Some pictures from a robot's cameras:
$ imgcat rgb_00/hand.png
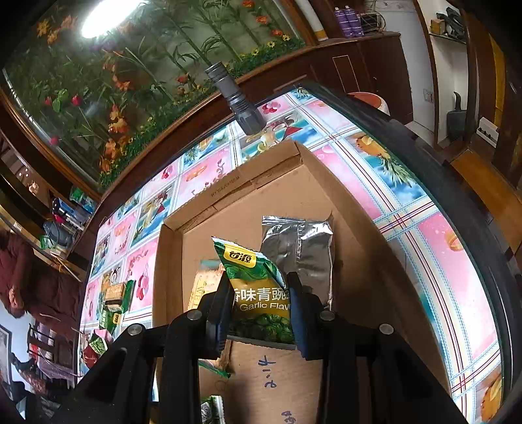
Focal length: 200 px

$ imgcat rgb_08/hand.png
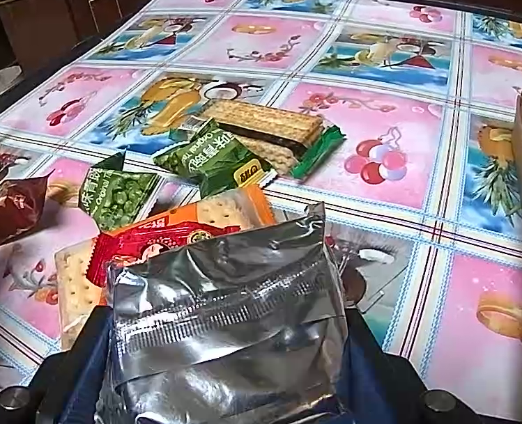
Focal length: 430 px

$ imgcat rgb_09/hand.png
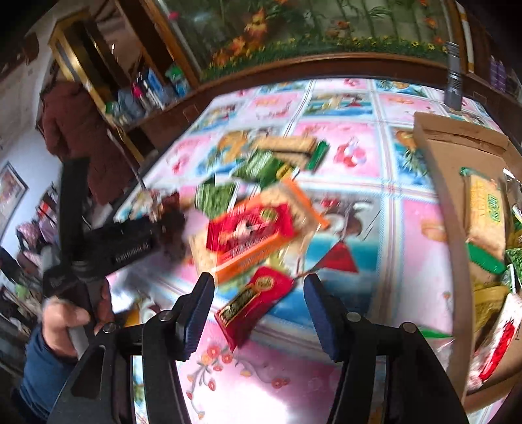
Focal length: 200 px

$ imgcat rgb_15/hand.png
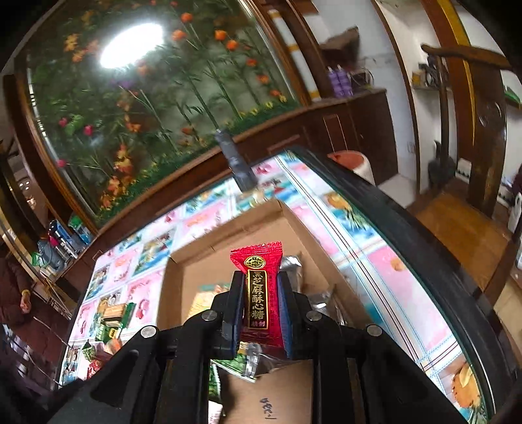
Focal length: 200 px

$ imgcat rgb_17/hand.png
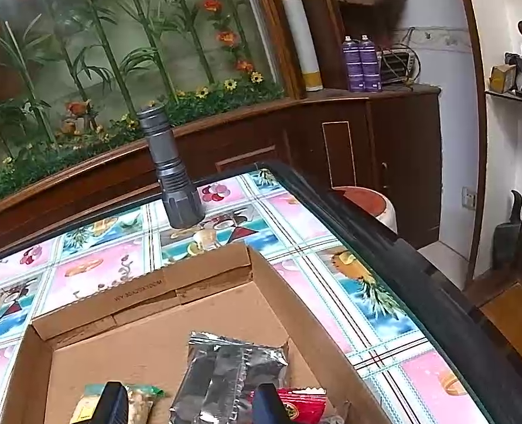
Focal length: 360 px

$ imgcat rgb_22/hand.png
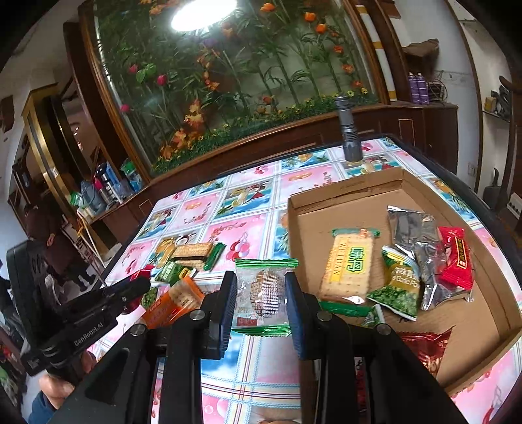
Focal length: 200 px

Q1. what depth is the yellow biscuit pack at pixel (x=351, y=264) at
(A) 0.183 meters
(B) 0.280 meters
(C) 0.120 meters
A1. A

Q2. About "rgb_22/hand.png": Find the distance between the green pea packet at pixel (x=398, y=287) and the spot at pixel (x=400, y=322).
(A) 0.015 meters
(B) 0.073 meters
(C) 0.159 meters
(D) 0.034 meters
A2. D

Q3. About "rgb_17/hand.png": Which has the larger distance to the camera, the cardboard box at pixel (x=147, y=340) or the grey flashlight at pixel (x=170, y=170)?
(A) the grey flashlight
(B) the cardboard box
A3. A

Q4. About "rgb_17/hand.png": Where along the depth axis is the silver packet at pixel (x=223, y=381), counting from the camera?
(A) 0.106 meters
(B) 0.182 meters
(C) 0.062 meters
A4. B

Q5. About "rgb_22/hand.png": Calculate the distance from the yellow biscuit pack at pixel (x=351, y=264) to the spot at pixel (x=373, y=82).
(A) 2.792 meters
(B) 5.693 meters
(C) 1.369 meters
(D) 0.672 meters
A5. C

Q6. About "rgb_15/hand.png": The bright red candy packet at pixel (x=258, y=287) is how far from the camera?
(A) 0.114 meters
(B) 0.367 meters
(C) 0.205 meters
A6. A

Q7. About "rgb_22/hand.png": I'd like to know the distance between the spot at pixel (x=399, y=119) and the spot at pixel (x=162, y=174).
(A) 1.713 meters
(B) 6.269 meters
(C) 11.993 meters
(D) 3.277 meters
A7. A

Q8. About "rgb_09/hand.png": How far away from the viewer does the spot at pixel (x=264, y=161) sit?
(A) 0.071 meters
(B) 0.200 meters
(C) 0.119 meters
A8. B

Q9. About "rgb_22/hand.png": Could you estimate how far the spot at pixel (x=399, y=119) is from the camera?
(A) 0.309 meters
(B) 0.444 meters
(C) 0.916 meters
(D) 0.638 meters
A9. C

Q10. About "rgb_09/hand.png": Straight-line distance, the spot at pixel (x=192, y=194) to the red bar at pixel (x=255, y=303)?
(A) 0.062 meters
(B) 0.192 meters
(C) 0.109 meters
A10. B

